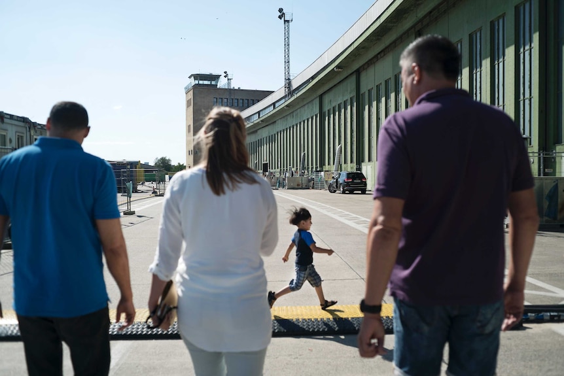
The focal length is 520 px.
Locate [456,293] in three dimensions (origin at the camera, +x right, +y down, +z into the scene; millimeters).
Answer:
(679, 413, 2020)

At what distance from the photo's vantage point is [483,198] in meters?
2.05

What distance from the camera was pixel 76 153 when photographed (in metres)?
2.54

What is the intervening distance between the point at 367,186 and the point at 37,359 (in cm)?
4159

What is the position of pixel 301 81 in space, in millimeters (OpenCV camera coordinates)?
(2538, -14026, 68188)

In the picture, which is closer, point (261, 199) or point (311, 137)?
point (261, 199)

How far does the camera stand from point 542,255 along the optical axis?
957cm

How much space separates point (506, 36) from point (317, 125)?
37433 mm

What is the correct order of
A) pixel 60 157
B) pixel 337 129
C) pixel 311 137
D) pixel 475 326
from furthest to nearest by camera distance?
pixel 311 137 → pixel 337 129 → pixel 60 157 → pixel 475 326

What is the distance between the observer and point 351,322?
16.8 ft

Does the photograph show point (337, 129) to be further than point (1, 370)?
Yes

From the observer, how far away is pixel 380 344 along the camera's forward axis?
2123 millimetres

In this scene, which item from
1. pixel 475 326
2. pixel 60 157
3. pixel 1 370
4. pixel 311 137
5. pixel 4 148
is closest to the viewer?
pixel 475 326

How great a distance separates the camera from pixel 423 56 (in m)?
2.20

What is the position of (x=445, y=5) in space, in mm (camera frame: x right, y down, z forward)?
(9584, -10717, 30438)

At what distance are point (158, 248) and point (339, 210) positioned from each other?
1874 centimetres

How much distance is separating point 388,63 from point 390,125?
3988cm

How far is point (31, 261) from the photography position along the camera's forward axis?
8.17 feet

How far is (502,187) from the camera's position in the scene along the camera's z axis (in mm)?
2084

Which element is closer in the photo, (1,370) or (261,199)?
(261,199)

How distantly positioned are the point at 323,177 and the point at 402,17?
799 inches

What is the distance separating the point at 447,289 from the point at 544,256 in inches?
339

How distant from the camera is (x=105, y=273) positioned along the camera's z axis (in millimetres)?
8328
